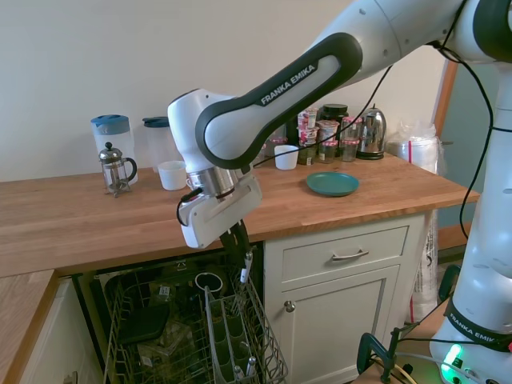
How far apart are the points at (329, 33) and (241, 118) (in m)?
0.162
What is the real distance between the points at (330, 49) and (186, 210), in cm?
33.6
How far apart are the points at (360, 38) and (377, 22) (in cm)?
2.9
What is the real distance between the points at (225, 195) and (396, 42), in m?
0.360
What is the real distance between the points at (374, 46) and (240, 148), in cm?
22.6
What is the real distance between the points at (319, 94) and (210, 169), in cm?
23.3
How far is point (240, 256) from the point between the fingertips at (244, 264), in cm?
3.3
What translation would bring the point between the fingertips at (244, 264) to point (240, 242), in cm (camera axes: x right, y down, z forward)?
-0.8, -4.7, -1.3
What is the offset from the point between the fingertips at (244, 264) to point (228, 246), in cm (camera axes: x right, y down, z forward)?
-3.0, -4.4, -3.2
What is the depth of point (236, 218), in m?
0.622
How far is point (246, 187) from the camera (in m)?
0.653
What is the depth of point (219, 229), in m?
0.587
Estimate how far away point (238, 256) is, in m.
0.632
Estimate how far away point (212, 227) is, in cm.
57.4
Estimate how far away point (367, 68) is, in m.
0.442
